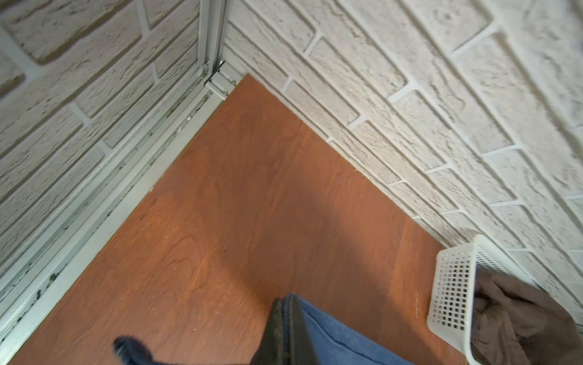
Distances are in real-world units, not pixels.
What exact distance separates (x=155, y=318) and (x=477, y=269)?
774mm

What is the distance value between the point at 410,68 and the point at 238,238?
362mm

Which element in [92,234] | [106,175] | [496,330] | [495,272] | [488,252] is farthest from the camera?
[495,272]

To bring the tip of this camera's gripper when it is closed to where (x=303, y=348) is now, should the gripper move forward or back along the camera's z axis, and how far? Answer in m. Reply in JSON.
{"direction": "back", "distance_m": 0.029}

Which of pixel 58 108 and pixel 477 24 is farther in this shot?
pixel 477 24

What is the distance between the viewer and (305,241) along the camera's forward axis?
41.2 cm

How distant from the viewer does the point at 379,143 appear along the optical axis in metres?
0.420

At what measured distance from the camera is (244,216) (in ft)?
1.216

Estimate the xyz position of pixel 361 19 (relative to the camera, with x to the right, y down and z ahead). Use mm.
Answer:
(100, -212, 271)

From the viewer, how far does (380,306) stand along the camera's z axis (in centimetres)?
46.1

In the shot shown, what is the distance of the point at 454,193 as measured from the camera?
17.17 inches

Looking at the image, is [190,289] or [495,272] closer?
[190,289]

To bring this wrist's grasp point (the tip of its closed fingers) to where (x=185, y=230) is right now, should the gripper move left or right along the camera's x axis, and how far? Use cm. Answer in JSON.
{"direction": "left", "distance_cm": 16.1}

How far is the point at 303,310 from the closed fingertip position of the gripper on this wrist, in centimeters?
21.6

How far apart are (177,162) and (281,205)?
19.6 cm

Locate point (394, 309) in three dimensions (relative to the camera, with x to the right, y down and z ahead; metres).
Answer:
(0.253, 0.259, 0.476)

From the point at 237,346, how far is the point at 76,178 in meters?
0.340

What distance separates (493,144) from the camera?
0.322 m

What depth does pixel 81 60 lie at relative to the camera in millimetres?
198

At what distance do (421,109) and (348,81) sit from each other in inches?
4.89

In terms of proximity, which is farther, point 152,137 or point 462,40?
point 152,137

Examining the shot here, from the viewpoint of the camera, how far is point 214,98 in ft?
1.338

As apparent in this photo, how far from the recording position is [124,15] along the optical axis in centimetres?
21.1

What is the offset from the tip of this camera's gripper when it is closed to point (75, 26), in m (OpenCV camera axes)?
(-0.180, -0.183, 0.082)

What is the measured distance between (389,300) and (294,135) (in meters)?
0.416

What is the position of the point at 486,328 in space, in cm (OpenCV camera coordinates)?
(45.3, 28.9, 45.9)

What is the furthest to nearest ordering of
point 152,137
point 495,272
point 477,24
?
point 495,272
point 152,137
point 477,24
